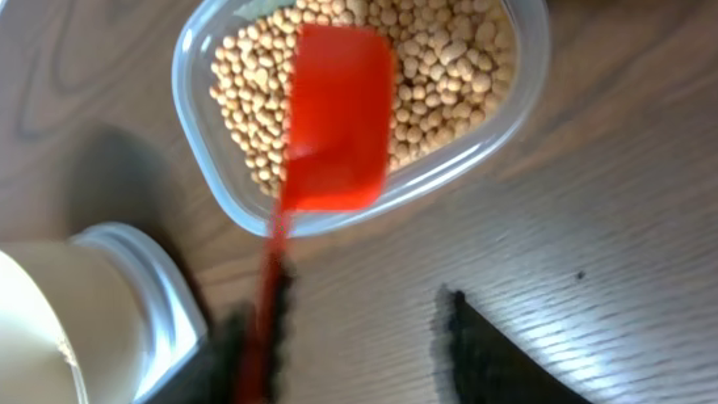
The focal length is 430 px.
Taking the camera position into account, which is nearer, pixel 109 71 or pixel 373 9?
pixel 373 9

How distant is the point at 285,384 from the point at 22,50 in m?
0.39

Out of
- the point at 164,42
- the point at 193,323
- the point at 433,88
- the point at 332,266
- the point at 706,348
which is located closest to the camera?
the point at 433,88

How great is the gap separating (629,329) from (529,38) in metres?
0.15

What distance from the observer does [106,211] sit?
368 millimetres

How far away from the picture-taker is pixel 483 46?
0.525ft

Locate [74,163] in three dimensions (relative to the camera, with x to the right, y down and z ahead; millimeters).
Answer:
(-263, -36, 376)

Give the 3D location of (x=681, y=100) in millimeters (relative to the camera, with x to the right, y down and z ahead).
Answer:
(134, -42, 182)

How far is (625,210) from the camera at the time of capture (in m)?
0.20

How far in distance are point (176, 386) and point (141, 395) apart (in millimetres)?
292

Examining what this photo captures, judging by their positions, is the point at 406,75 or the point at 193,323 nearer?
the point at 406,75

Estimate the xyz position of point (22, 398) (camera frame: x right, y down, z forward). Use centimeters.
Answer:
(-27.0, 15.8, 33.0)

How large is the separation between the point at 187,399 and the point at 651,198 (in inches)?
8.03

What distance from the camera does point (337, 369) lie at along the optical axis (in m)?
0.29

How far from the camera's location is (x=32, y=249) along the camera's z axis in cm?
27.2

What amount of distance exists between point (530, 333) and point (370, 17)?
177 millimetres

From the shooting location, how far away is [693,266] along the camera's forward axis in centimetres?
19.3

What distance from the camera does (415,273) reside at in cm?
25.0

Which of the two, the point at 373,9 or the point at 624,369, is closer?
the point at 373,9

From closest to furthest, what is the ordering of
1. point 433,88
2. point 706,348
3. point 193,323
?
point 433,88 → point 706,348 → point 193,323

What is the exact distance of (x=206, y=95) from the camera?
21.0 cm

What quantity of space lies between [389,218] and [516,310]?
8.3 centimetres

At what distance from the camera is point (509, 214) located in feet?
0.72
